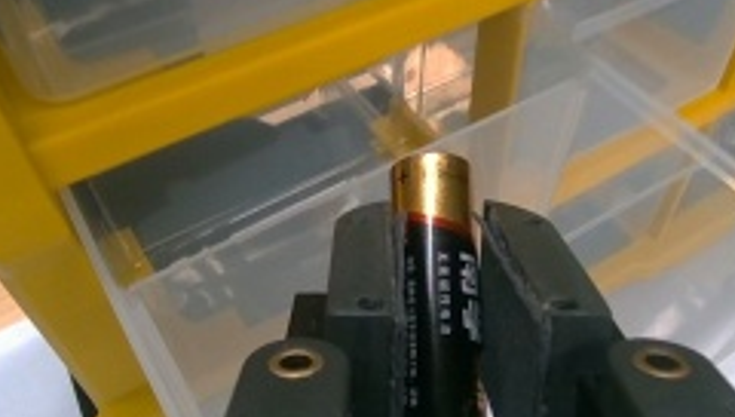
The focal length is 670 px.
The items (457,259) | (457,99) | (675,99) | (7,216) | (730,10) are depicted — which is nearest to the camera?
(457,259)

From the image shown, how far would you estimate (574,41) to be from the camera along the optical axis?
0.534 feet

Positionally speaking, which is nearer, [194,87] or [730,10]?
[194,87]

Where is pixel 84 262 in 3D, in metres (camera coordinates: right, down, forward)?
(-0.057, 0.011, 0.133)

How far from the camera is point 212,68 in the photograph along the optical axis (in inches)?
5.15

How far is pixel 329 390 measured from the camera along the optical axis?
0.220 feet

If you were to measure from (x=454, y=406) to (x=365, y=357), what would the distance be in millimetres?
17

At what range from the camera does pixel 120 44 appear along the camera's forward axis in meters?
0.122

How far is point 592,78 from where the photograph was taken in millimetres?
159

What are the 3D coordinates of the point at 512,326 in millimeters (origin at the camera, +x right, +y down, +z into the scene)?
(18, 15, 82)

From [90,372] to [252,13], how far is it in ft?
0.307

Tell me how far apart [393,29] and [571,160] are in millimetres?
63

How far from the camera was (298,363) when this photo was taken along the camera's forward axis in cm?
7.3

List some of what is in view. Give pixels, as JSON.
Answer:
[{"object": "drawer", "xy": [669, 237]}]

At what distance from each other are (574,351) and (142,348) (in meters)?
0.055

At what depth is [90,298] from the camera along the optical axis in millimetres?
142

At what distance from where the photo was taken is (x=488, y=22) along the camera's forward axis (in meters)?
0.178

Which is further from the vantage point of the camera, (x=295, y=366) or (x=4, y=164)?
(x=4, y=164)
